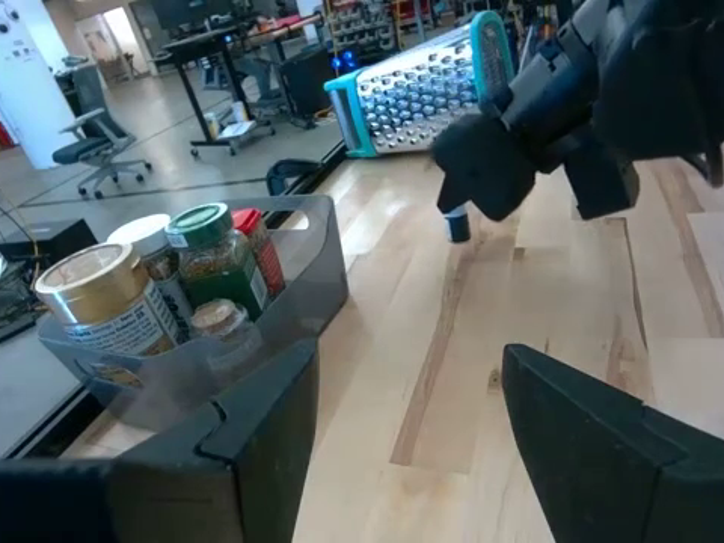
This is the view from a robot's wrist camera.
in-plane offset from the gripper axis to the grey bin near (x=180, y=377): Left: 0.116 meters, down: 0.092 meters.
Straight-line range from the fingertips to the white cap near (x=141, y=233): 0.279 meters.
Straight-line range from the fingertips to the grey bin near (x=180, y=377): 0.204 meters.
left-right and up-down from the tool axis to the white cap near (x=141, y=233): Left: 0.165 meters, down: 0.030 meters.
